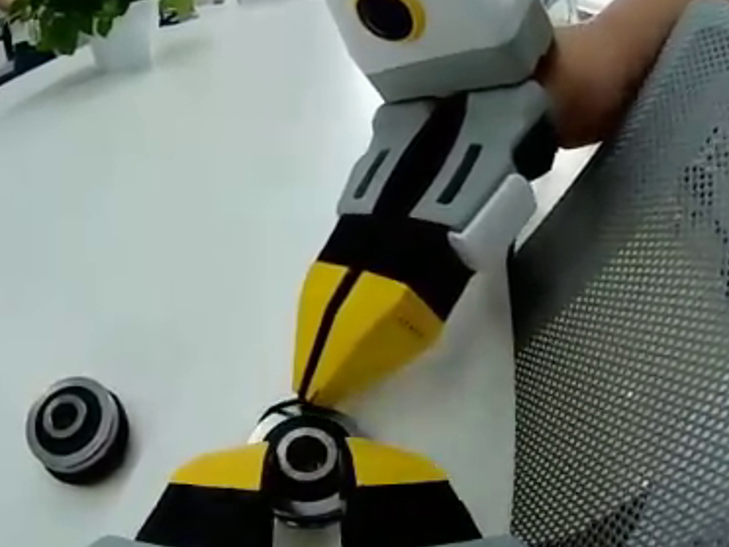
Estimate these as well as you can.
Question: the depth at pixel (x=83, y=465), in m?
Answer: Depth: 0.110 metres.

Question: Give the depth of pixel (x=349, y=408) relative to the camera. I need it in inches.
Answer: Depth: 6.2 inches.

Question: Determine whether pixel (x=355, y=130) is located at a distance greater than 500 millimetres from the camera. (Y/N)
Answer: N.

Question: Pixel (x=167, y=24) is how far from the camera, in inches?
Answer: Looks like 41.2 inches.

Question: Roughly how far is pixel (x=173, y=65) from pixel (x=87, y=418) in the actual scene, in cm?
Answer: It comes to 64.4 centimetres.

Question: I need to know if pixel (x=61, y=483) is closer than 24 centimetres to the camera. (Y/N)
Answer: Y.

